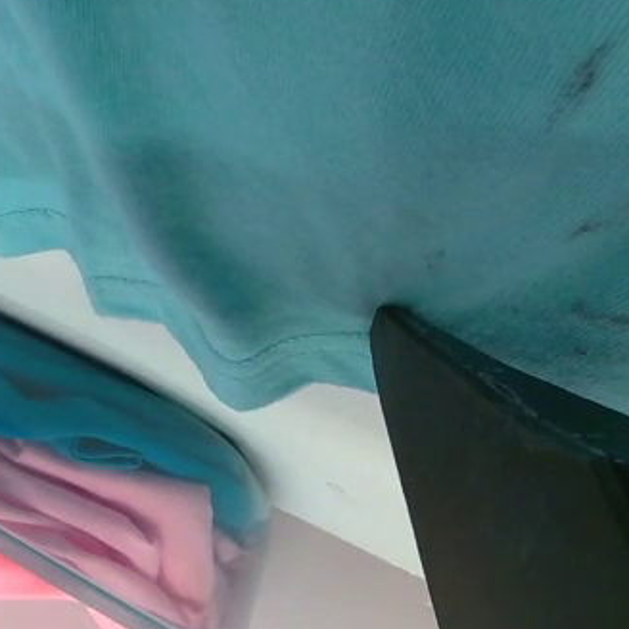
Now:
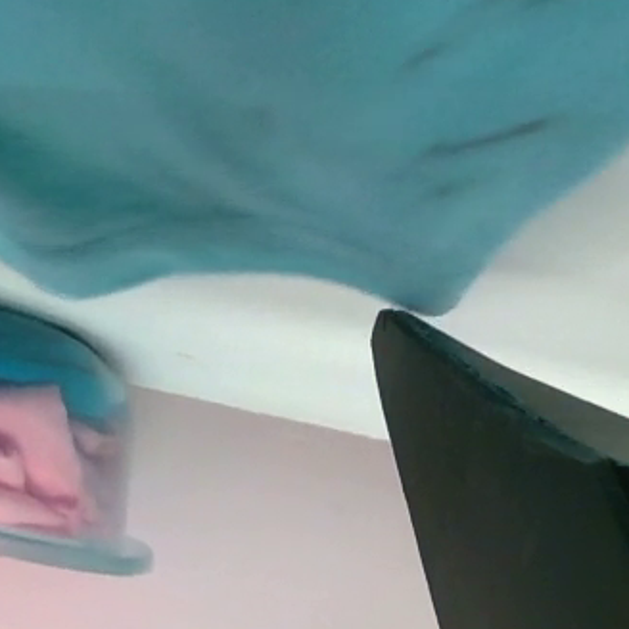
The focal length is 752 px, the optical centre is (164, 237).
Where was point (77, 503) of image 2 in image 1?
[203, 609]
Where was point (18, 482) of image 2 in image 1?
[152, 571]
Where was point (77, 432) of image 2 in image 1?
[217, 539]
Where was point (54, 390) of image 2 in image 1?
[205, 491]
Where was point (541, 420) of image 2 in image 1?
on the gripper
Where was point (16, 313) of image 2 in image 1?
[185, 410]
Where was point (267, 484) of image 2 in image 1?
out of view
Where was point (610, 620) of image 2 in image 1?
on the gripper
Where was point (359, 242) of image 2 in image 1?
hidden
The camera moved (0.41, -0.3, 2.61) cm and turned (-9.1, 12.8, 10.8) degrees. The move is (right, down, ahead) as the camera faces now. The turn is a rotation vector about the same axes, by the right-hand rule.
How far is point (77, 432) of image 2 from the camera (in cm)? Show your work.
Match in image 1: (217, 539)
Lens distortion: small
With the camera's turn undone = (217, 539) rotated by (9.1, -12.8, -10.8) degrees = (93, 409)
Disparity in y = 409 - 432 = -23 px
Pixels from centre = 409 - 237 = 172 px
Depth = (focal length * move down - pixels from centre * move ahead) / disparity = (752 * (-0.3) - 172 * 2.61) / (-23) = (-225.6 - 448.92) / (-23) = -674.52 / (-23) = 29.3 cm
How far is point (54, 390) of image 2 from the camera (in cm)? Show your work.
Match in image 1: (205, 491)
Lens distortion: small
With the camera's turn undone = (205, 491) rotated by (9.1, -12.8, -10.8) degrees = (73, 369)
Disparity in y = 369 - 390 = -21 px
Pixels from centre = 369 - 237 = 132 px
Depth = (focal length * move down - pixels from centre * move ahead) / disparity = (752 * (-0.3) - 132 * 2.61) / (-21) = (-225.6 - 344.52) / (-21) = -570.12 / (-21) = 27.1 cm
